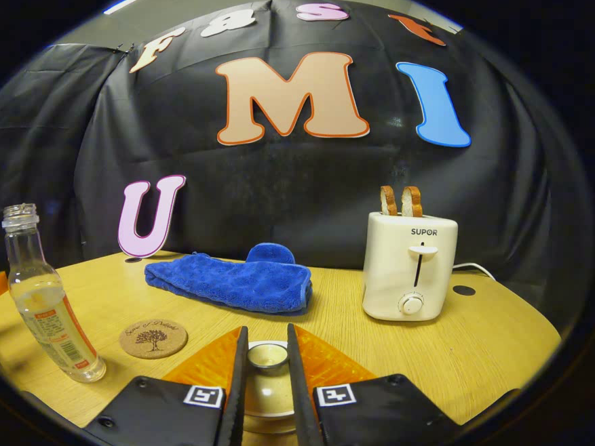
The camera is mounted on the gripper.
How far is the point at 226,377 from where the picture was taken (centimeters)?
7.1cm
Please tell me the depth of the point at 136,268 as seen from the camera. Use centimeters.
49.7cm
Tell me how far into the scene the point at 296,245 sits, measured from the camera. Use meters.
0.607m
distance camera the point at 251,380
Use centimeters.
8.8cm
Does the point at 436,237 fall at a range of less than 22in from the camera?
yes
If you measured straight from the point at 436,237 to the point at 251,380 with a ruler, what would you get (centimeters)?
28.6cm
